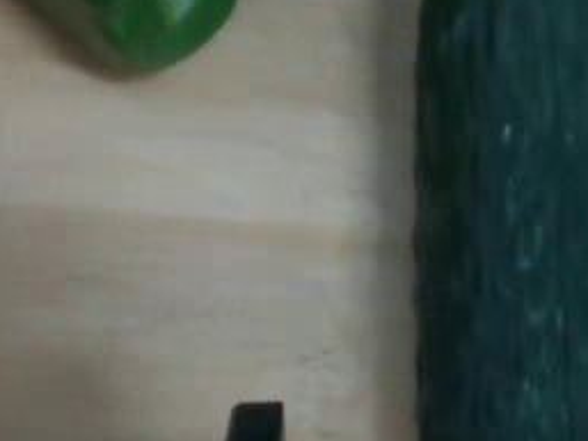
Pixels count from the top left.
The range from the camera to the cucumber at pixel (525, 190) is 9.2 inches.
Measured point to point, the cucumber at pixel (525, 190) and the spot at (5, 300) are 4.1 inches apart.
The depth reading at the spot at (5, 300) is 10.6 inches.
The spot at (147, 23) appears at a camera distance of 10.1 inches.
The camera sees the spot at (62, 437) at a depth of 10.3 inches.
